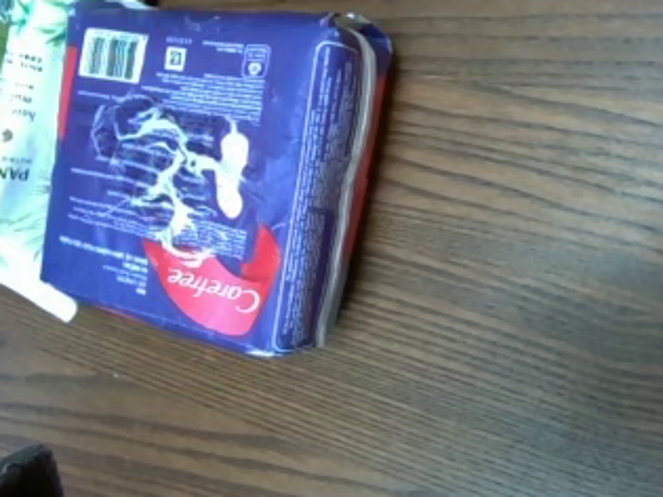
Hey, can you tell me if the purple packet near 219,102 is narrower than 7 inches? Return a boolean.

True

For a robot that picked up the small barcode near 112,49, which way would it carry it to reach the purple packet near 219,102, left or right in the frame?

Right

